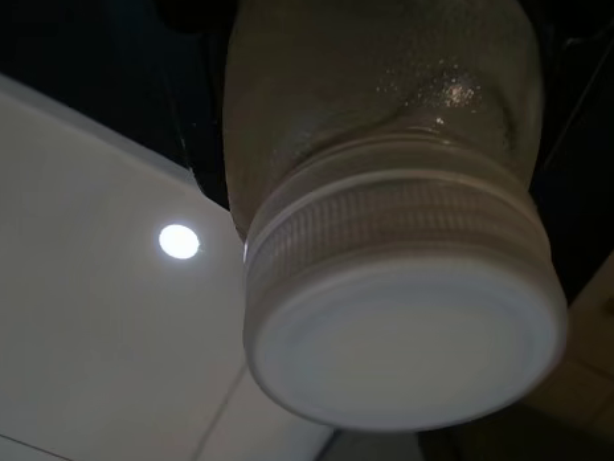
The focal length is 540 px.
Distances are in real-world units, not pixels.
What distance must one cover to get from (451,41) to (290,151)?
2.3 cm

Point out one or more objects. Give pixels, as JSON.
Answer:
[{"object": "clear bottle", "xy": [384, 135]}]

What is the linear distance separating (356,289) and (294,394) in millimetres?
22

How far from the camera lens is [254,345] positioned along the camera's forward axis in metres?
0.065

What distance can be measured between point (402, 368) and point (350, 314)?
14mm

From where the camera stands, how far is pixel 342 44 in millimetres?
65

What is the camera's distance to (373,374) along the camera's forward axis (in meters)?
0.070

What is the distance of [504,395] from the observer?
0.247 feet

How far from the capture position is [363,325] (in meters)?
0.063

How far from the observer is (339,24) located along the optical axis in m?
0.066

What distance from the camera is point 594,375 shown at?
0.884 m

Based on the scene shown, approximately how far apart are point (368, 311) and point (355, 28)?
0.034m

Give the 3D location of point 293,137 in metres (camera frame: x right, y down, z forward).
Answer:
(-0.002, -0.011, 0.067)

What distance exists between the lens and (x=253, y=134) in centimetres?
7.0

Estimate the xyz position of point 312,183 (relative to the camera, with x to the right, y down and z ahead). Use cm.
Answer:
(0.1, -0.5, 6.2)
